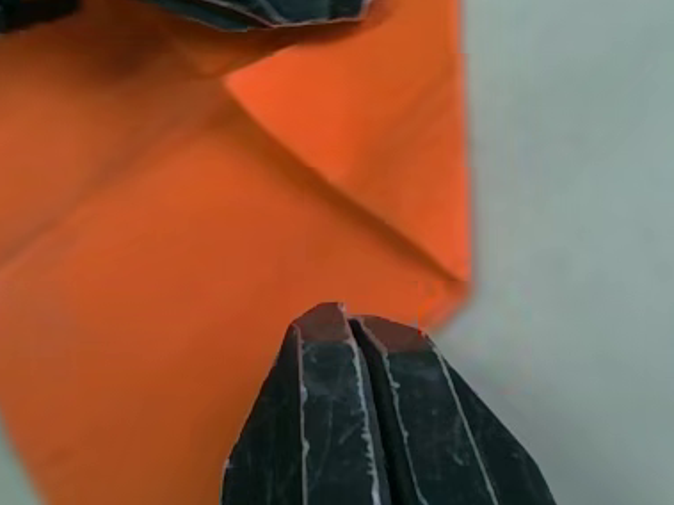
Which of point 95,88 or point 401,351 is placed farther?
point 95,88

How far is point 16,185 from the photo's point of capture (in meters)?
0.143

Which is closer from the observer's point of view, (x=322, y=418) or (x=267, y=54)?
(x=322, y=418)

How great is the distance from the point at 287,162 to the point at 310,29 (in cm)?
3.1

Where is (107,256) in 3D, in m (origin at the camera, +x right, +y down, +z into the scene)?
(-0.043, 0.001, 0.127)

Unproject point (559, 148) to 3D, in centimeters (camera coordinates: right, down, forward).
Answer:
(3.7, -1.7, 11.7)

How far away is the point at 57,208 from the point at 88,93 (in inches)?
1.31

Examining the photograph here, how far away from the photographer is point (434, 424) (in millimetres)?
68

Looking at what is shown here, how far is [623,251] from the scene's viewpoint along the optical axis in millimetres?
106

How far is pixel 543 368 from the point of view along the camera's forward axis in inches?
4.01

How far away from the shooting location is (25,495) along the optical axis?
0.370 ft

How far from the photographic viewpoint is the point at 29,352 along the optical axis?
0.124 meters

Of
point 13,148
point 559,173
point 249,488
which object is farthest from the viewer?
point 13,148

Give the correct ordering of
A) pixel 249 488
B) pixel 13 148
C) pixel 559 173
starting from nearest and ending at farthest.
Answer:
pixel 249 488
pixel 559 173
pixel 13 148

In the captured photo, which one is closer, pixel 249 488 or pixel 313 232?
pixel 249 488

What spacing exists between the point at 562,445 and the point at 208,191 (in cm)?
7.5

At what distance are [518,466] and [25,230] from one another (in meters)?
0.108

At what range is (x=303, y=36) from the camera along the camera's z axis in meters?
0.139

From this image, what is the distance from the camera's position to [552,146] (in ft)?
0.384

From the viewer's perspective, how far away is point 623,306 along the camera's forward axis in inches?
4.05

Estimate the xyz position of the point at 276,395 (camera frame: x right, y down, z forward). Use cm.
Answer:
(-0.6, 1.5, 7.1)
